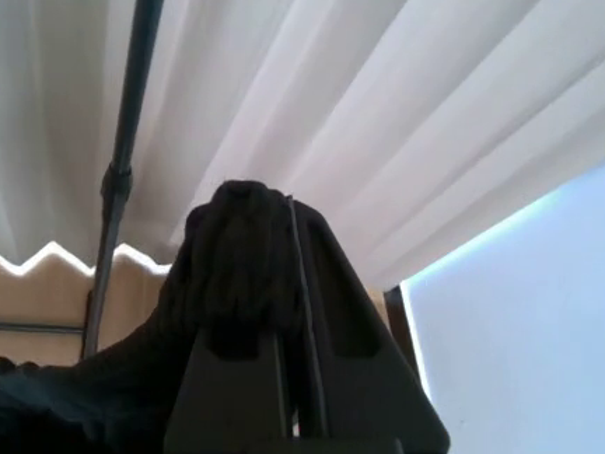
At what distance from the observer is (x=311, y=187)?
1.051m

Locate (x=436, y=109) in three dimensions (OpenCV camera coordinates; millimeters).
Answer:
(240, -212, 874)

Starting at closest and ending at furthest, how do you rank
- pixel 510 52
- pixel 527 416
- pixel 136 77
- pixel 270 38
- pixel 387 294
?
pixel 136 77
pixel 270 38
pixel 510 52
pixel 527 416
pixel 387 294

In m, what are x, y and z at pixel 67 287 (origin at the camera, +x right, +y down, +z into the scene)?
(-0.657, 0.171, 1.209)

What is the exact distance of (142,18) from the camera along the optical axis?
32.8 cm

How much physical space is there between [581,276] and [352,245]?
536mm

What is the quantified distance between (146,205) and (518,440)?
1065mm

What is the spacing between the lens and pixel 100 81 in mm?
702

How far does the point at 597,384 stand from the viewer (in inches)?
40.12

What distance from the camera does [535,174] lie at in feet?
3.620

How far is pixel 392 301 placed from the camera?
1648 mm

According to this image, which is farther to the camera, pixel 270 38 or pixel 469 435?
pixel 469 435

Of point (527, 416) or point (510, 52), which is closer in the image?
point (510, 52)

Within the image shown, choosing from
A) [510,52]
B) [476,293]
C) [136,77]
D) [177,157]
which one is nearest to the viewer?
[136,77]

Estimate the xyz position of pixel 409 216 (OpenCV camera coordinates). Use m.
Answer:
(0.270, -0.026, 1.219)

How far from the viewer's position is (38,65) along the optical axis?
69.6 centimetres

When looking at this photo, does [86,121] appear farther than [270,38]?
Yes

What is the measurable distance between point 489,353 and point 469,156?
1.842 feet

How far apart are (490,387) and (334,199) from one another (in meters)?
0.651

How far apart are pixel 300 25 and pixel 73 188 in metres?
0.618

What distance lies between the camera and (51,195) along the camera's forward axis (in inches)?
39.51

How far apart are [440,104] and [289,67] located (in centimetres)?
29.4

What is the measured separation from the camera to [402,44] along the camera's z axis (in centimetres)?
72.6
